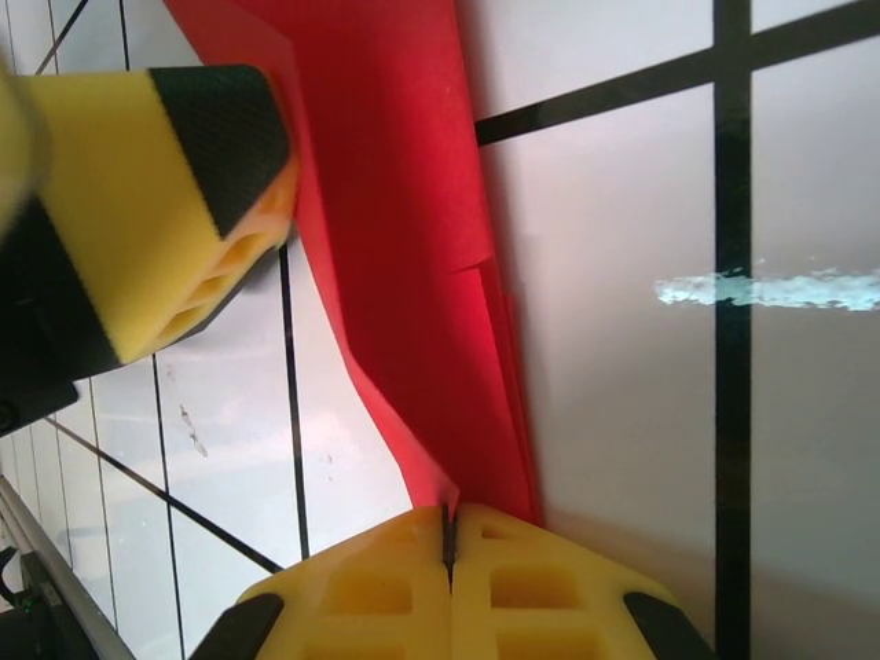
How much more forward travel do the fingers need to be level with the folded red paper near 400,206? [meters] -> 0.023
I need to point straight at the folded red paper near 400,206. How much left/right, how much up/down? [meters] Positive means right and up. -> -0.009, +0.051
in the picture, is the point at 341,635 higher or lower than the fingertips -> lower
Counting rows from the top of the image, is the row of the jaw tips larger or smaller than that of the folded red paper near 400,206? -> larger
